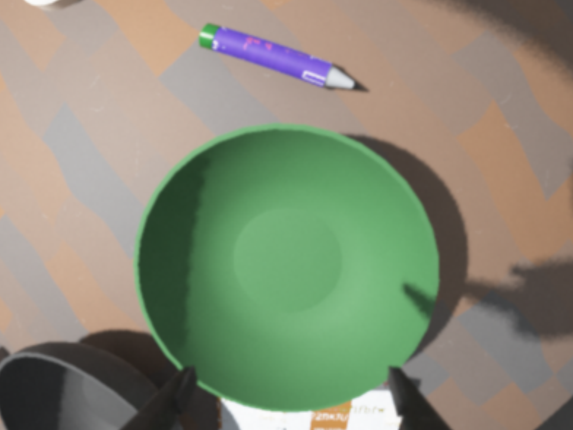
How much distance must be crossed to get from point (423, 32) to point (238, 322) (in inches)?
9.24

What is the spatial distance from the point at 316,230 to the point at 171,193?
0.312ft

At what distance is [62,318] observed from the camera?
10.72 inches

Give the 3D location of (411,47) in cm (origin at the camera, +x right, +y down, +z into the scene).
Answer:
(8.1, -11.2, 21.8)

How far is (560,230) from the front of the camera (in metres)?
0.231

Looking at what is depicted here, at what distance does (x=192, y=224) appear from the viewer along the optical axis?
227 mm

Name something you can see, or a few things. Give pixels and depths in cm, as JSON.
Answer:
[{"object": "marker", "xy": [274, 56], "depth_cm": 21.0}, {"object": "bowl", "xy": [285, 268], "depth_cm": 24.5}]

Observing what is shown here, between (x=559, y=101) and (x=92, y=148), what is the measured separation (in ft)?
1.145

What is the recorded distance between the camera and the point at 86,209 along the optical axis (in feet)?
0.831

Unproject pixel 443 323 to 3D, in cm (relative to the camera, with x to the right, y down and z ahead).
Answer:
(11.6, 8.2, 25.0)

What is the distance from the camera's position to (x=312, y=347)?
0.242 meters

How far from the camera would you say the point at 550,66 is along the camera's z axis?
0.210 metres

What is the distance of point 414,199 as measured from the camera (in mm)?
184

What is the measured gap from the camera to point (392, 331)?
21.6cm
